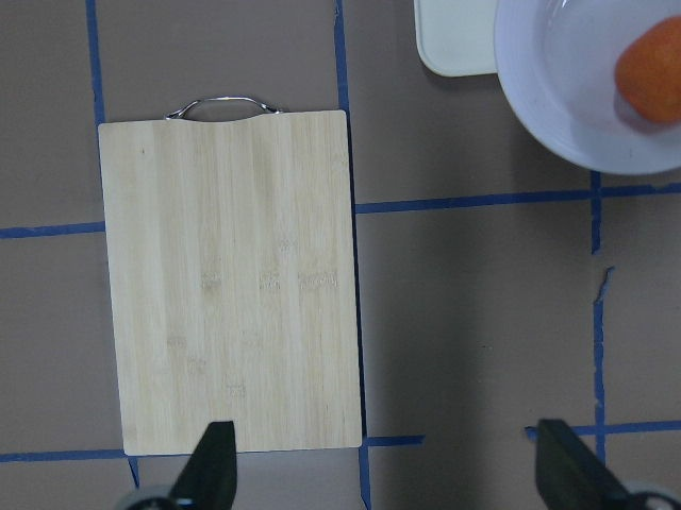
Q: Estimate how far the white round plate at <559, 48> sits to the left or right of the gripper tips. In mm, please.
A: 158 right
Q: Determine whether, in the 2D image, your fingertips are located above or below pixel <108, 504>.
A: Above.
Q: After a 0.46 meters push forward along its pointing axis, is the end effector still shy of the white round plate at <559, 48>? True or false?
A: False.
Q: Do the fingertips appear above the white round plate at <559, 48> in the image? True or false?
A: False.
